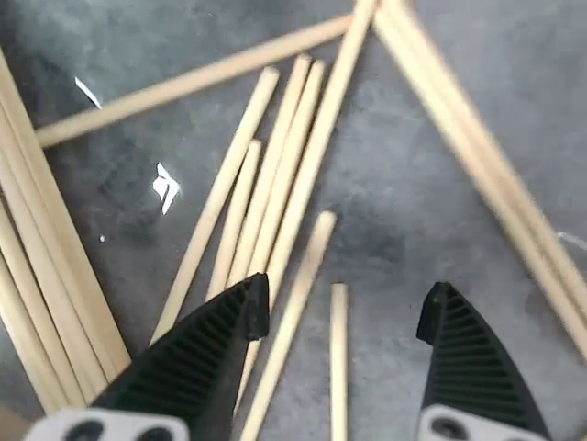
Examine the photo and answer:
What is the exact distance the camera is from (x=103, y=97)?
13.5 cm

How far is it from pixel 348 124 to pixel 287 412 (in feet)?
0.361

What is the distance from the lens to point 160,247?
5.74 inches

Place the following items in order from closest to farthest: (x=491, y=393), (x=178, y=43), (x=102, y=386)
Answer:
(x=491, y=393) < (x=178, y=43) < (x=102, y=386)

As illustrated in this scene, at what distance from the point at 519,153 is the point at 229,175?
97mm

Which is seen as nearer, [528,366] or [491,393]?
[491,393]

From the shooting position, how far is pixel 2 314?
144mm

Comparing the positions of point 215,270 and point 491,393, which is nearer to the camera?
point 491,393

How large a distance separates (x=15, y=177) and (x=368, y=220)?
118 mm

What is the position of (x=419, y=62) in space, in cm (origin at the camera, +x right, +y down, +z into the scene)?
(3.7, -5.0, 13.1)

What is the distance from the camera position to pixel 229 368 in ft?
0.318

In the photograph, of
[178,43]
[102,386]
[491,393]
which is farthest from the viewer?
[102,386]

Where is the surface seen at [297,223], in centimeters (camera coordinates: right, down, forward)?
(-0.2, 0.1, 14.2)

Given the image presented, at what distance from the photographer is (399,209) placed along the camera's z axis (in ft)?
0.470

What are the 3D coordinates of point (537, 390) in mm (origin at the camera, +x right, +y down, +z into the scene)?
(89, 65, 158)

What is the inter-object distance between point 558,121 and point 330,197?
0.079m

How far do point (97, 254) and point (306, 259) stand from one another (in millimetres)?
74

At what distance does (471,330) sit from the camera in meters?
0.101

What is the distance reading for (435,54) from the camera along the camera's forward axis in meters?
0.131

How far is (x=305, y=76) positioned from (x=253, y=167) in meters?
0.034

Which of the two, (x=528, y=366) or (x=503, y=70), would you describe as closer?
(x=503, y=70)

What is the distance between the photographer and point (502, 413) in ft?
0.253

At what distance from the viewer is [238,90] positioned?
0.134 meters
